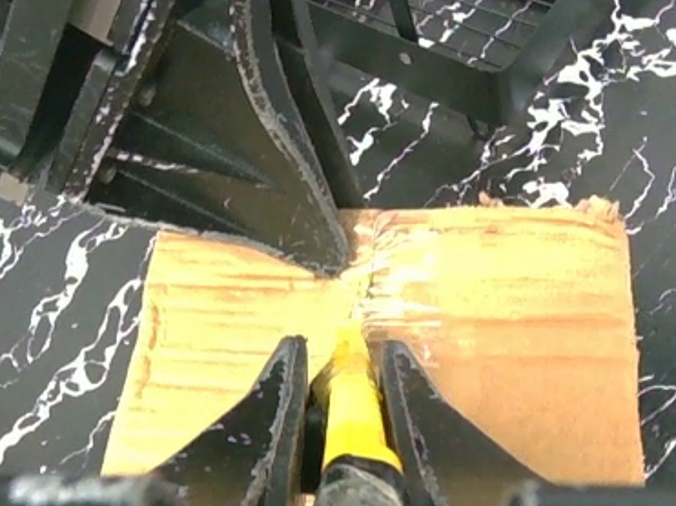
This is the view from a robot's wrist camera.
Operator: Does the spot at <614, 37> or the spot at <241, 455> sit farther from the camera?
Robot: The spot at <614, 37>
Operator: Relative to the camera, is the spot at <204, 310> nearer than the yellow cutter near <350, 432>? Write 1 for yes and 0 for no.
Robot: 0
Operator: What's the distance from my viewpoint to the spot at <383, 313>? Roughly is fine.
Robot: 8 inches
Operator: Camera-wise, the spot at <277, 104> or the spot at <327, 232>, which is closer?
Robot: The spot at <277, 104>
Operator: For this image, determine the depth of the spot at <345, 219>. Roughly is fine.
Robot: 9 inches
